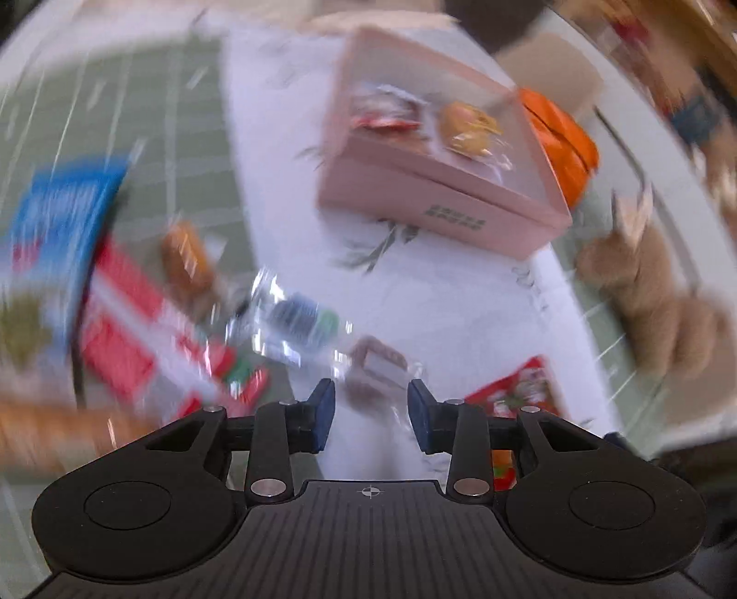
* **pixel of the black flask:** not in this picture
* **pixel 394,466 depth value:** 7.0 in
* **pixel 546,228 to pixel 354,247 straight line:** 6.0 in
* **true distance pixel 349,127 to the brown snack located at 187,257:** 4.3 in
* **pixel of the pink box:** 442,202
